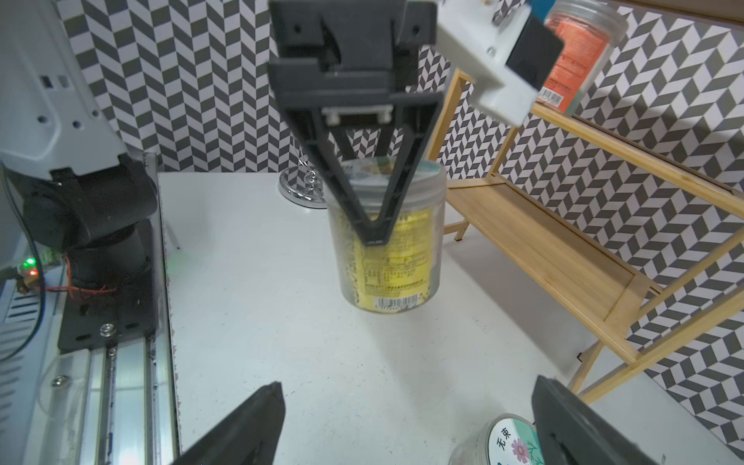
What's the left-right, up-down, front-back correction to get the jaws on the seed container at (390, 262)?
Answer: 0.002 m to the left, then 0.006 m up, then 0.077 m forward
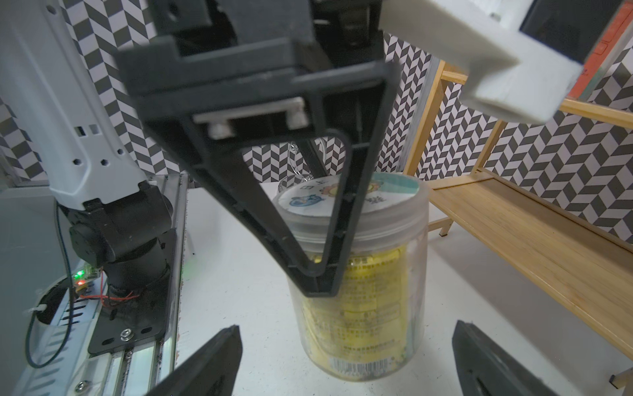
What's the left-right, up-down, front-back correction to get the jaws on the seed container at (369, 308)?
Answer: 0.015 m to the right, then 0.007 m up, then 0.006 m forward
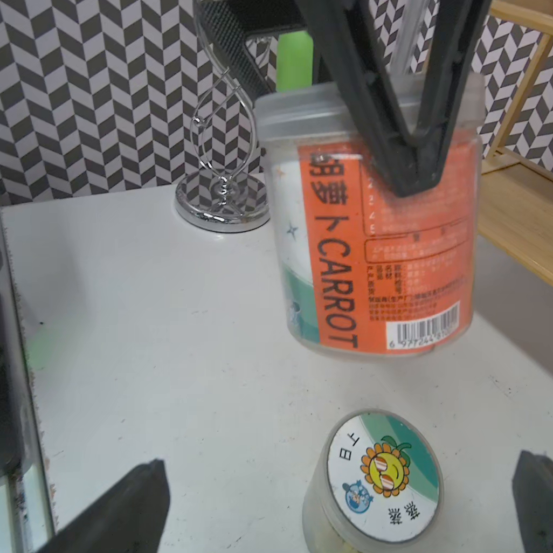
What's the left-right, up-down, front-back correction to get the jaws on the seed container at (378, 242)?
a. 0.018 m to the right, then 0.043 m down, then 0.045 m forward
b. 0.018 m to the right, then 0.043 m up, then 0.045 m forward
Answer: b
